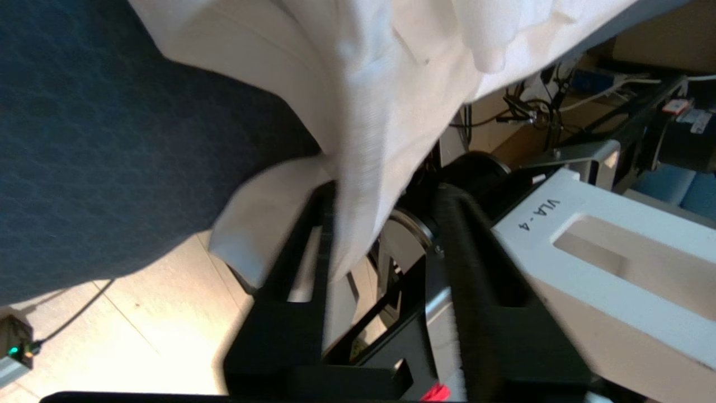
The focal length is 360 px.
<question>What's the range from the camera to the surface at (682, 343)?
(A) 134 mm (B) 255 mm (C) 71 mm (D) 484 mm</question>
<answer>(B)</answer>
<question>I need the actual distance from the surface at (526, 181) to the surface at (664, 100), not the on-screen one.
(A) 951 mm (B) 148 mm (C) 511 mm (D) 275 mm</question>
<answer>(D)</answer>
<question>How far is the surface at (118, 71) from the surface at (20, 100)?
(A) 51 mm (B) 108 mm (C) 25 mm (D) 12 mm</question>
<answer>(C)</answer>
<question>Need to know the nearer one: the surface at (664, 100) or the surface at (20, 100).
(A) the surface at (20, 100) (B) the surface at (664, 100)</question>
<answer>(A)</answer>
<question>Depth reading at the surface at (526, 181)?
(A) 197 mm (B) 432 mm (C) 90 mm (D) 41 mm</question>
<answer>(B)</answer>
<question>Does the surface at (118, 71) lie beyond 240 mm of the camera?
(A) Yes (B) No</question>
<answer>(B)</answer>
